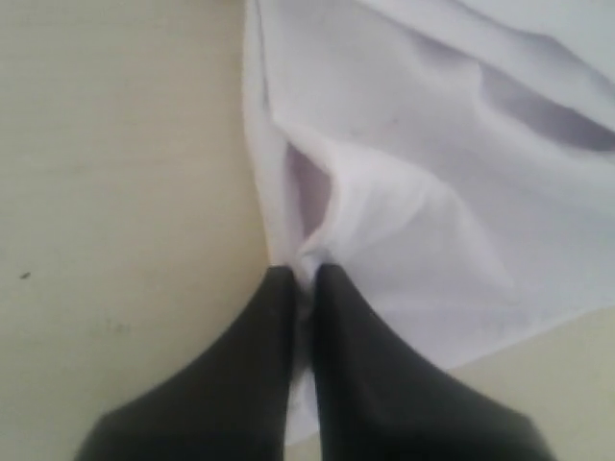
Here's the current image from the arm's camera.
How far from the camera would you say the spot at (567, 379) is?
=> about 161 millimeters
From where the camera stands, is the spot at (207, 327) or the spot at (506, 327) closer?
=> the spot at (207, 327)
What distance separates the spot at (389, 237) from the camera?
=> about 138 millimeters
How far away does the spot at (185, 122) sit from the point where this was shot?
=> about 124 millimeters
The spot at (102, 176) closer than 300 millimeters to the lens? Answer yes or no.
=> yes
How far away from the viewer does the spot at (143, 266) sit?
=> about 121 millimeters
